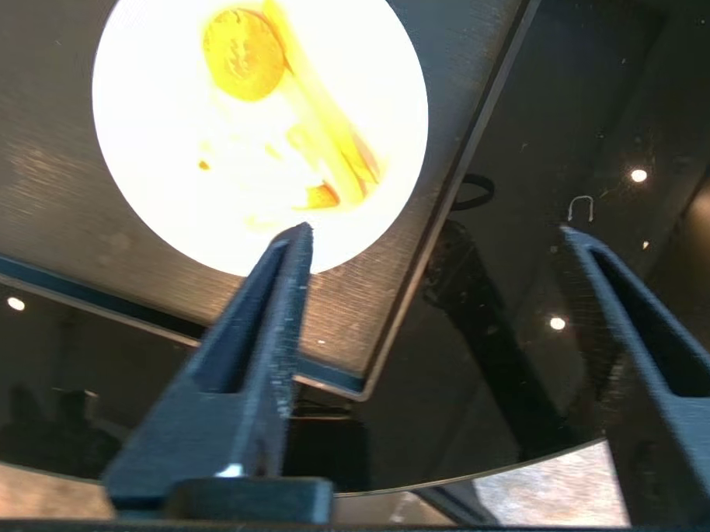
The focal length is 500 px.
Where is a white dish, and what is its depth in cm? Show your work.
Location: (151, 81)
Opposite edges: (95, 126), (426, 126)
Span in pixels = 426 - 95 = 331 px
True span ≈ 12.5 cm
Distance from the camera = focal length * true span / span in pixels = 500 * 12.5 / 331 = 18.9 cm
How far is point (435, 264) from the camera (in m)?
0.25
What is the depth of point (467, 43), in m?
0.22
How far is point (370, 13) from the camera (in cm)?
17.7
